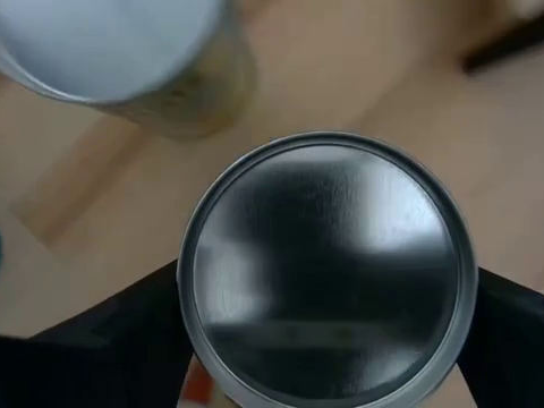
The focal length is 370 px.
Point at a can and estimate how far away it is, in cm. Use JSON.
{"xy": [329, 270], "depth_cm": 7.5}
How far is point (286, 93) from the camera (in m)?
0.191
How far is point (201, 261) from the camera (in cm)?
7.6
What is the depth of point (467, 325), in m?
0.073
